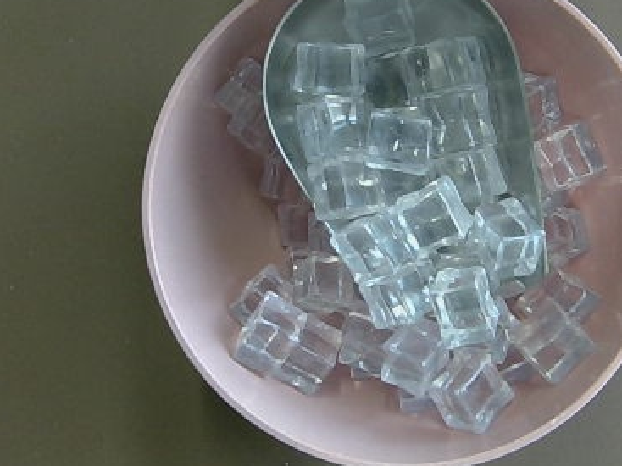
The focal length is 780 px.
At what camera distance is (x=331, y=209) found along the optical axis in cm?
30.3

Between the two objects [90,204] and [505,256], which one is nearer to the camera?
[505,256]

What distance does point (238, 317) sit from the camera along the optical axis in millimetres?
340

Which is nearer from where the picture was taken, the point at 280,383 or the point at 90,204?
the point at 280,383

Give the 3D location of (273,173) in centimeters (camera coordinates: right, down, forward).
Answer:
(-1.7, -2.7, 36.3)

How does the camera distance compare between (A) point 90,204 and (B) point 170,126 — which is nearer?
(B) point 170,126

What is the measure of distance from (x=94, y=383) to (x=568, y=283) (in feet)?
0.769

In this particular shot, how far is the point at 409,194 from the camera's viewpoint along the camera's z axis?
11.88 inches

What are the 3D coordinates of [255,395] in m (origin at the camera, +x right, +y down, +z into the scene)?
(-0.021, 0.063, 0.310)

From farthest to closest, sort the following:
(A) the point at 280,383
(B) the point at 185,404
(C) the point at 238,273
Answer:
(B) the point at 185,404, (C) the point at 238,273, (A) the point at 280,383

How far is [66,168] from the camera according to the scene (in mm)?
405

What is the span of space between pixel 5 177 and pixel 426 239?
229 millimetres

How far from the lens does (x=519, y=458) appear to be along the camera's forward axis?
379mm

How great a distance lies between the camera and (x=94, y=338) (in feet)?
1.316

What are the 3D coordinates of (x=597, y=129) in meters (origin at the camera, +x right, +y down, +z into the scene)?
(0.120, -0.043, 0.320)

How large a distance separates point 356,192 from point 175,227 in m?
0.074

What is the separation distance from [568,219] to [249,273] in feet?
0.477

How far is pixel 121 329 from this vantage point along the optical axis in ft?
1.312

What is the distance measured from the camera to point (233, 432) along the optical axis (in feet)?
1.289

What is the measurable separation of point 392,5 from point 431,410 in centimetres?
16.5

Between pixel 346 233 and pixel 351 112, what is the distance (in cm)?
4.8

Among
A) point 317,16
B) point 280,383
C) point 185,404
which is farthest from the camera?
point 185,404

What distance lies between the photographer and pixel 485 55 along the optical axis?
293 mm
